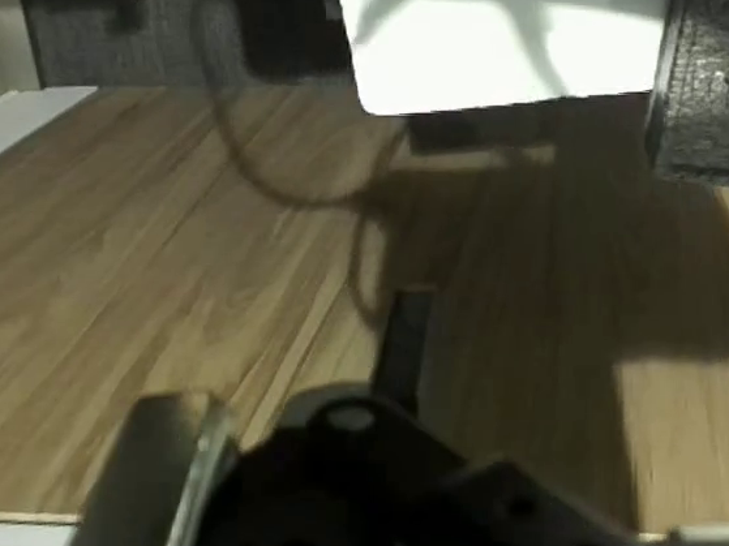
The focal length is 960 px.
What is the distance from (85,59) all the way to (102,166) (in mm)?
387

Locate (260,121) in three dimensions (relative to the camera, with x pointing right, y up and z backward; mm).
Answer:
(-137, 206, -1330)

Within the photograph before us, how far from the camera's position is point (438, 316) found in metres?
0.816

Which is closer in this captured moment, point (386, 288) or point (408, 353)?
point (408, 353)

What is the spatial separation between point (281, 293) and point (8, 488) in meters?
0.280

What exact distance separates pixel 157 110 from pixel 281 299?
64.1 cm

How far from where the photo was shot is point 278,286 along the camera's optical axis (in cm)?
90.0

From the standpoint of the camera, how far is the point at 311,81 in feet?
4.829

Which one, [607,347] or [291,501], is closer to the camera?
[291,501]

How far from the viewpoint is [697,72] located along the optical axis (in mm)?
355

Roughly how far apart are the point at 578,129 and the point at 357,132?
287 millimetres

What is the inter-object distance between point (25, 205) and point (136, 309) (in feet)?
1.069

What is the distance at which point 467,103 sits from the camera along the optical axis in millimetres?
407

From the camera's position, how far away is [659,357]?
714 millimetres

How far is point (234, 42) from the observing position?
1474 millimetres

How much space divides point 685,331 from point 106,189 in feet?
2.307

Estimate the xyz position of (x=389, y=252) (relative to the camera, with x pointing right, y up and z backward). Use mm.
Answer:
(25, 21, -937)

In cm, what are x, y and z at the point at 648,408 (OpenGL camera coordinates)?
(20.1, -9.7, -66.2)

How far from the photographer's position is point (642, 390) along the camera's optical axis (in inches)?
26.82

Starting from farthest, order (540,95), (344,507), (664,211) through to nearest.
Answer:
(664,211)
(540,95)
(344,507)

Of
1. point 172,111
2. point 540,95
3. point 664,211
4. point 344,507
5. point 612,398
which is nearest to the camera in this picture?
point 344,507

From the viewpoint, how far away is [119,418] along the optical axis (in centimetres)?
74.7

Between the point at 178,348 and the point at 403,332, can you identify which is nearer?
the point at 403,332
